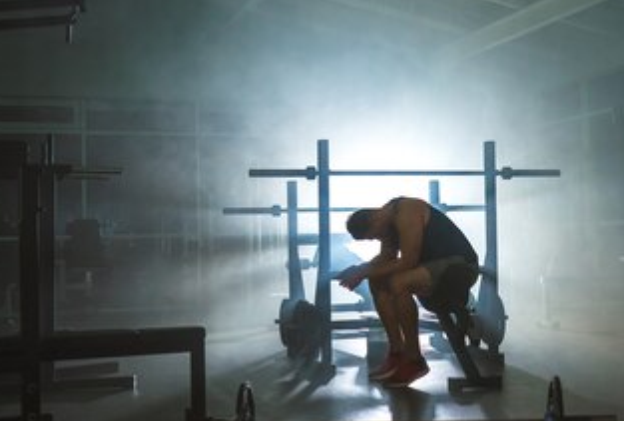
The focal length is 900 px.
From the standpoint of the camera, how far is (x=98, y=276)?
10870 millimetres

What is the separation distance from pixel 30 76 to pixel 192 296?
3.19 metres

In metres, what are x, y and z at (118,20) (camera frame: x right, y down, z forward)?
(-2.34, -2.32, 11.30)

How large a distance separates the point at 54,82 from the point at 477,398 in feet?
26.6

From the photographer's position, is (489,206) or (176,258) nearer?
(489,206)

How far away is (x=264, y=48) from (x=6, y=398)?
7.35 meters

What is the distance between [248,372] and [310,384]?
68cm

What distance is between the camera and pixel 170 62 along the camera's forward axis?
1136 centimetres

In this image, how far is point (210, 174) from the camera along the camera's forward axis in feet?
37.6

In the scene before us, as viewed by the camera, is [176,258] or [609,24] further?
[176,258]

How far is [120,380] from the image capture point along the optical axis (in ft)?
16.3

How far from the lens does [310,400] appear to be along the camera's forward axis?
439cm

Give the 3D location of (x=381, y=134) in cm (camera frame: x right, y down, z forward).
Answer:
(91, -98, 1163)

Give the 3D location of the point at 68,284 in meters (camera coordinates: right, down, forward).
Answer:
(-2.72, 0.83, 10.64)

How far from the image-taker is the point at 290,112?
11.5 m

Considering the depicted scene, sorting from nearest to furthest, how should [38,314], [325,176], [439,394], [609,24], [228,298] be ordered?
1. [38,314]
2. [439,394]
3. [325,176]
4. [609,24]
5. [228,298]

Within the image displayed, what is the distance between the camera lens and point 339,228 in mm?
10777

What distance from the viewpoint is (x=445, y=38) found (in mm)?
11560

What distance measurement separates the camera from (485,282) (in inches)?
211

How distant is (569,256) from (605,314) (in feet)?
6.77

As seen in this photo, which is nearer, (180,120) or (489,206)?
(489,206)

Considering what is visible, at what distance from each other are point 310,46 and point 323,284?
6910 millimetres

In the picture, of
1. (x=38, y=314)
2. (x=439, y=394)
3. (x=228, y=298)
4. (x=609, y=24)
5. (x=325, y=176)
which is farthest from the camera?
(x=228, y=298)
